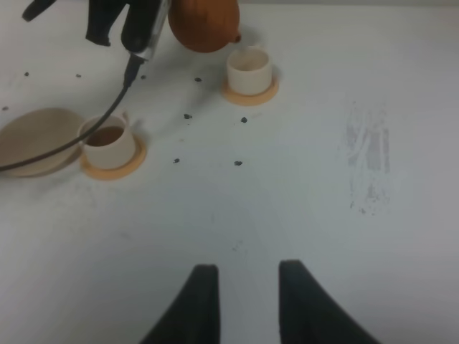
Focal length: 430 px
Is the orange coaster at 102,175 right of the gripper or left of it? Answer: Left
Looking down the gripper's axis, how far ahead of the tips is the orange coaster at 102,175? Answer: ~28.4 centimeters
